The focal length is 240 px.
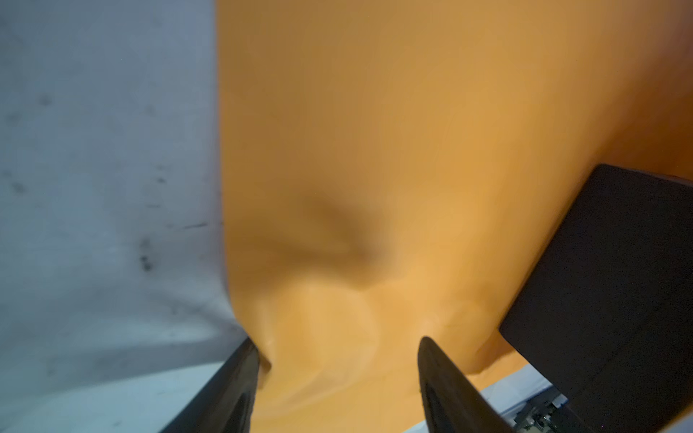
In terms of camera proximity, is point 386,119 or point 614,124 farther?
point 614,124

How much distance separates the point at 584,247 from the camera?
14.5 centimetres

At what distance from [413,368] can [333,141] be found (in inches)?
5.97

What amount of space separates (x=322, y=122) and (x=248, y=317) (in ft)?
0.224

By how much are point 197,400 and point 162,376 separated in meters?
0.034

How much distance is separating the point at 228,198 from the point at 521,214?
142 millimetres

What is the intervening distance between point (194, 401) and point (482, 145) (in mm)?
119

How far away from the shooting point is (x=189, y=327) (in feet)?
0.270

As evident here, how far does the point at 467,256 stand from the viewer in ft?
0.414

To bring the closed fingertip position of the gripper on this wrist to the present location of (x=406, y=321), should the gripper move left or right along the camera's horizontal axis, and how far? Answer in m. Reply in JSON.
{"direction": "right", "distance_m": 0.035}

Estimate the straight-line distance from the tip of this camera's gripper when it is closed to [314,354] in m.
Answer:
0.019

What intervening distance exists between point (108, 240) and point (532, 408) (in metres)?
0.562

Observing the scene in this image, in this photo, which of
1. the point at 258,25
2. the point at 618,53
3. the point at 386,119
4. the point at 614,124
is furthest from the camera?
the point at 614,124

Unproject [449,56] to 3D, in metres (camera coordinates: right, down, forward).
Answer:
(0.032, -0.043, 0.071)

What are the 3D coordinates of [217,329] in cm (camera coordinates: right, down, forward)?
(-4.4, 3.9, 8.7)

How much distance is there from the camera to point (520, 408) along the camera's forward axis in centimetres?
37.5

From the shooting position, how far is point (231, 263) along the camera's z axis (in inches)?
3.05

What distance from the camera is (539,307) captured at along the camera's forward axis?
16.5 centimetres

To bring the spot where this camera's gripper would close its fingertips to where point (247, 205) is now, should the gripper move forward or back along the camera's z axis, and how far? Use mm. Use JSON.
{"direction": "back", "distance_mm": 23}

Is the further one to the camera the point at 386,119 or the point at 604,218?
the point at 604,218

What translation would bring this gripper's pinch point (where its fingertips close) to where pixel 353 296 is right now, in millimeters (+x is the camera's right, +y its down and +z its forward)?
(6, -18, 10)

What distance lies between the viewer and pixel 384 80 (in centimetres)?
6.8

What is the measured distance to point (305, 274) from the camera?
3.51 inches

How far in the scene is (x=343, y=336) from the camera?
0.367 ft

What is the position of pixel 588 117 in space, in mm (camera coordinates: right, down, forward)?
(113, -41, 111)

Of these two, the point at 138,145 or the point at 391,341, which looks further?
the point at 391,341

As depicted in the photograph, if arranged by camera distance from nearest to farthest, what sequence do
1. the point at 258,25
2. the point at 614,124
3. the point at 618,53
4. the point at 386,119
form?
1. the point at 258,25
2. the point at 386,119
3. the point at 618,53
4. the point at 614,124
